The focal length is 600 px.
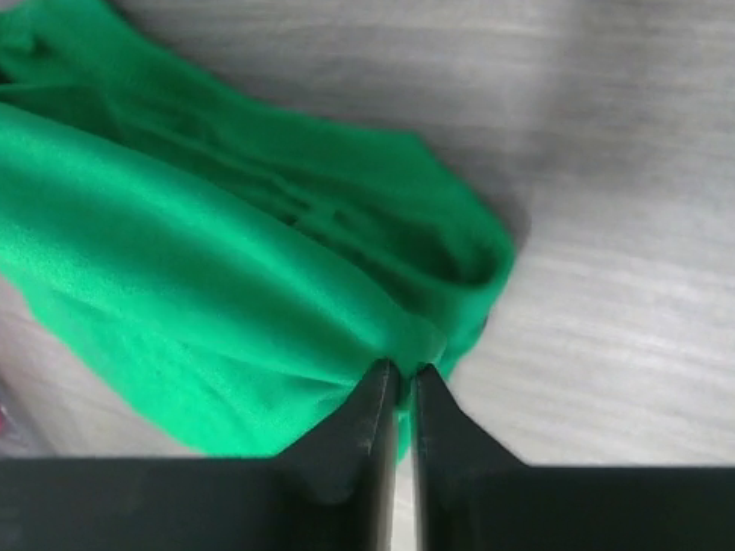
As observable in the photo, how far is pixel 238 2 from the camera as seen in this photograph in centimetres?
19.0

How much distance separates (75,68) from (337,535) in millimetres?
222

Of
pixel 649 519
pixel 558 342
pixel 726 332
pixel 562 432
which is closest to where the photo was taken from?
pixel 649 519

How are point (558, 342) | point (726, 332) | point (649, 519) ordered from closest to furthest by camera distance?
point (649, 519)
point (726, 332)
point (558, 342)

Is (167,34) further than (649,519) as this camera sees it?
Yes

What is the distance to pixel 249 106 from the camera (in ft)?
0.66

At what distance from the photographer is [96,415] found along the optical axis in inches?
17.54

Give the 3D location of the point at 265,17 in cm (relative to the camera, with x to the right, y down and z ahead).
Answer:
(-3.1, -8.0, 18.8)

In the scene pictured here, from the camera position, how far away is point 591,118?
0.15 m

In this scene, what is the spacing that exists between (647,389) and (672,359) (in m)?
0.02

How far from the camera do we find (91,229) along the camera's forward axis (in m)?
0.18

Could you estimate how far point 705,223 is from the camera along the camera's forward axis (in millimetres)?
152

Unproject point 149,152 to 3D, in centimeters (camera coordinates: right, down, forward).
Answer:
(-7.8, -4.4, 21.9)

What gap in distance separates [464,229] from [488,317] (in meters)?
0.04

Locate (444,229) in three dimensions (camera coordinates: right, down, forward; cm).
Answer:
(2.4, -1.4, 18.3)

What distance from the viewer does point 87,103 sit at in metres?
0.22

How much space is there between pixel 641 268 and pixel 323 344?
95mm

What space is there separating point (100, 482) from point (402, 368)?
10.6 cm

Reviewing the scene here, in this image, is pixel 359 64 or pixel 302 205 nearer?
pixel 359 64

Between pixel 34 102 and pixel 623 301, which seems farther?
pixel 34 102

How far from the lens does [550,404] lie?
21.5 centimetres

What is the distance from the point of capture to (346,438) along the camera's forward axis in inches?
3.52

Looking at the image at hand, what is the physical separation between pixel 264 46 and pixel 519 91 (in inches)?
3.32
